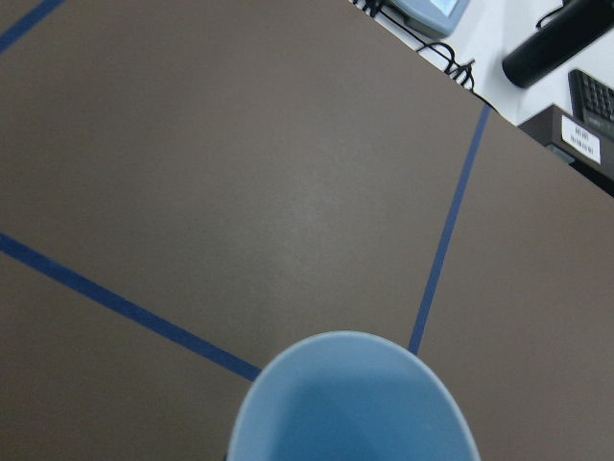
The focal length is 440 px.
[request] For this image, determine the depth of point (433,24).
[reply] 64.5 cm
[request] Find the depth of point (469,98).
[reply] 51.6 cm
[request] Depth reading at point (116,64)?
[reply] 33.7 cm
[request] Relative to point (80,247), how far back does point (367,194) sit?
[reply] 11.9 cm
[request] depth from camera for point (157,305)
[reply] 29.9 cm
